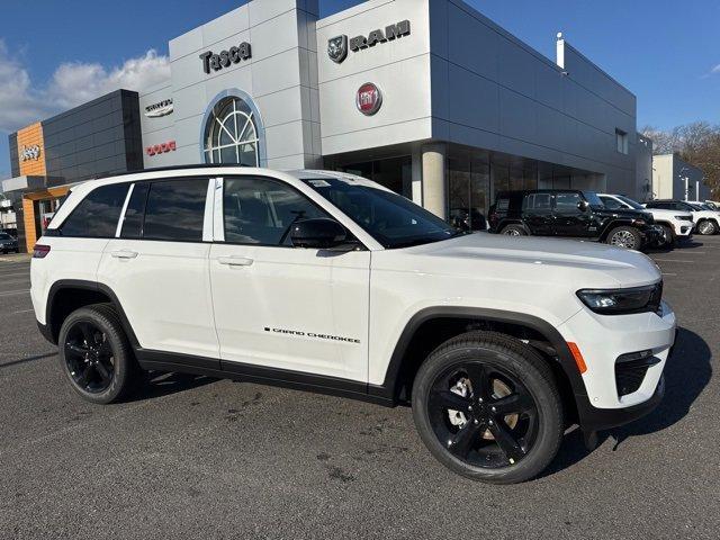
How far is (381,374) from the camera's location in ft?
10.1

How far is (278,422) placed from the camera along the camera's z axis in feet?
12.4

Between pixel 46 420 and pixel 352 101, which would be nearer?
pixel 46 420

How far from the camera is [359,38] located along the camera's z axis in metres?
17.3

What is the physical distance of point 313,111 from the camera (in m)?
18.6

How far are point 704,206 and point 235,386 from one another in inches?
1122

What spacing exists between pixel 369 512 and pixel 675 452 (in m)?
1.91

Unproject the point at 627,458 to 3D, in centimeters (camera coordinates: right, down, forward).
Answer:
(158, 112, 309)

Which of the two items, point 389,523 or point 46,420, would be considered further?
point 46,420

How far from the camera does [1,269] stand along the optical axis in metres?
22.7

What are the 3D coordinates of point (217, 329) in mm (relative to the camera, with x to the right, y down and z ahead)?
(-978, 406, 3590)

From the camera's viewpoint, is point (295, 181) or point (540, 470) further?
point (295, 181)

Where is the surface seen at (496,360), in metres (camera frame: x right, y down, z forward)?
(0.72, 0.48, 2.77)

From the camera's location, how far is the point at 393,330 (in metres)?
2.99

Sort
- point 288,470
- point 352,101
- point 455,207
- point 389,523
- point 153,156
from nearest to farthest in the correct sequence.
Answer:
point 389,523, point 288,470, point 352,101, point 455,207, point 153,156

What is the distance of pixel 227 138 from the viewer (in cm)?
2148

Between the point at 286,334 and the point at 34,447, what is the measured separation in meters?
1.90

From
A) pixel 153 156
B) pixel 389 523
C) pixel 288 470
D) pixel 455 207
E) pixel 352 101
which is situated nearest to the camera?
pixel 389 523

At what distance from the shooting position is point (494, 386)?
2895 mm

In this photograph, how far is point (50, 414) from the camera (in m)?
4.09

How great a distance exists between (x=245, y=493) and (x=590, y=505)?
1.80 metres

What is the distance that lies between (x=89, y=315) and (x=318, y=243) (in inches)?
90.1

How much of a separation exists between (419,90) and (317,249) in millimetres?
14303
